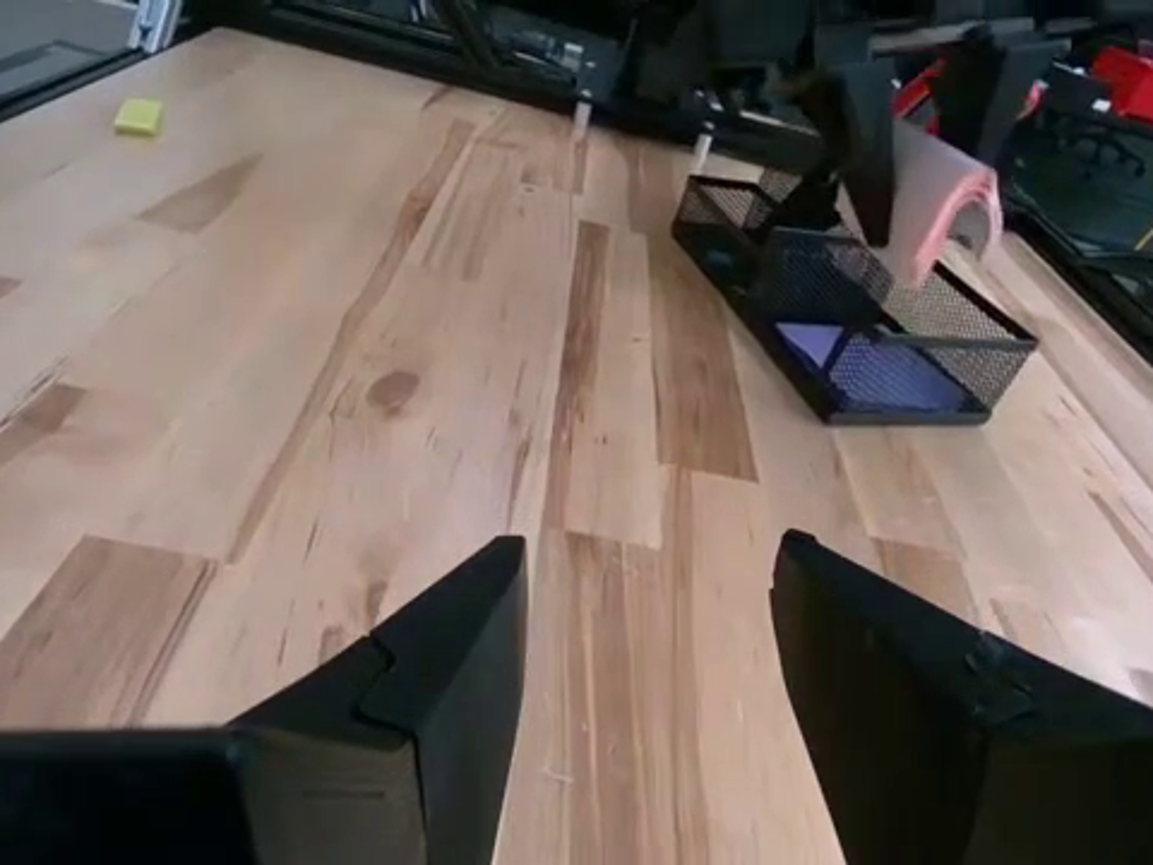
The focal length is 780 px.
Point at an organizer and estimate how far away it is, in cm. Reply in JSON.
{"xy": [894, 352], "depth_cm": 38.9}
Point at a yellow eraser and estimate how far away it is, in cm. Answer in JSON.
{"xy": [135, 121], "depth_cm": 44.8}
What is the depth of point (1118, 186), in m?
3.406
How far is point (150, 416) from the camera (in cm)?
27.0
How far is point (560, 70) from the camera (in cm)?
68.2
